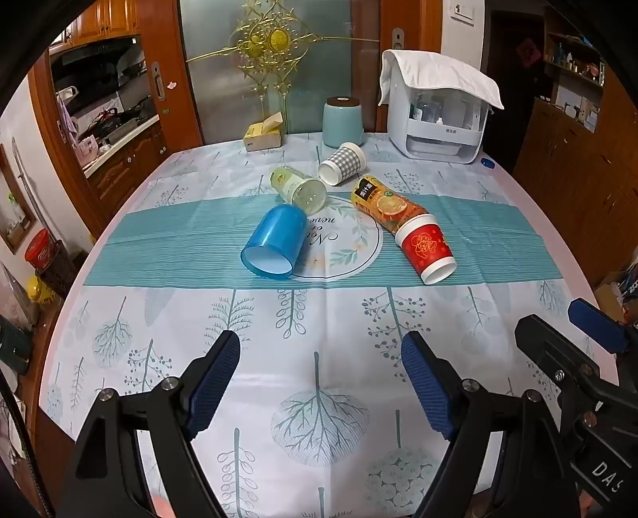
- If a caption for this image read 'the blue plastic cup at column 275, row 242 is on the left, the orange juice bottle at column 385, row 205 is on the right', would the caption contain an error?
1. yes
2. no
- 2
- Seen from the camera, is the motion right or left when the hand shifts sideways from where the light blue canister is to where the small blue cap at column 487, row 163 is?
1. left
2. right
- 2
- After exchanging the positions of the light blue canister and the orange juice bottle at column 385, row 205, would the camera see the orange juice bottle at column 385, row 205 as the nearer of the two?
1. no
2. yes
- 1
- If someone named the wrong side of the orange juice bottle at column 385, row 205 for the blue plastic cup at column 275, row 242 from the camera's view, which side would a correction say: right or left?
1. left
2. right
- 1
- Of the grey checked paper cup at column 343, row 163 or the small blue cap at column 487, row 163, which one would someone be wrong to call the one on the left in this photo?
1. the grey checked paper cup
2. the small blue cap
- 2
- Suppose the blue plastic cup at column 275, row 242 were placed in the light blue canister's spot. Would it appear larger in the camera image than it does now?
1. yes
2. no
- 2
